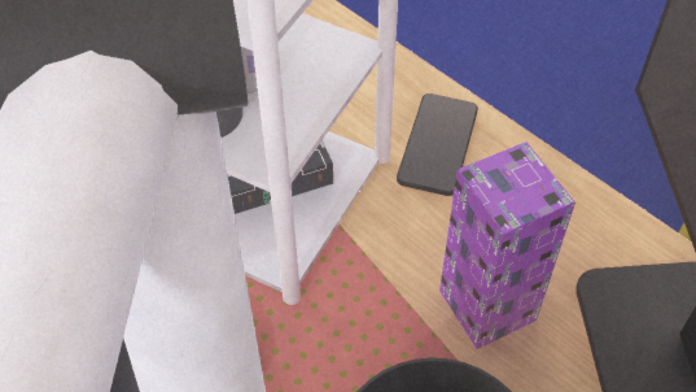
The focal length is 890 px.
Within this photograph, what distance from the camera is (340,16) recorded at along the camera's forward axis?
46.18 inches

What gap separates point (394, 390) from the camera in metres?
0.803

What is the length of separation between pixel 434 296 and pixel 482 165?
8.12 inches

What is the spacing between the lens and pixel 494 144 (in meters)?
1.041

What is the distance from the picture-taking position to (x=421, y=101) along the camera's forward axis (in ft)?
3.513

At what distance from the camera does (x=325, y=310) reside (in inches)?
35.88

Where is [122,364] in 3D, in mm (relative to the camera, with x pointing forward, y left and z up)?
(864, 213, -159)

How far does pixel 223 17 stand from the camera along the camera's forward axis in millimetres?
296

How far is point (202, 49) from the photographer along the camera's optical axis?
0.299 meters

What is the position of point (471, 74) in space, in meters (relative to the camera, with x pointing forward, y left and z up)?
(2.346, -0.327, 0.322)

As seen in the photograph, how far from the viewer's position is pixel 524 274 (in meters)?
0.800

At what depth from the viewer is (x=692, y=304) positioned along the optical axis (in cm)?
90.1

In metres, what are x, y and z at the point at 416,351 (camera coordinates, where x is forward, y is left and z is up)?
(0.884, -0.068, -0.153)
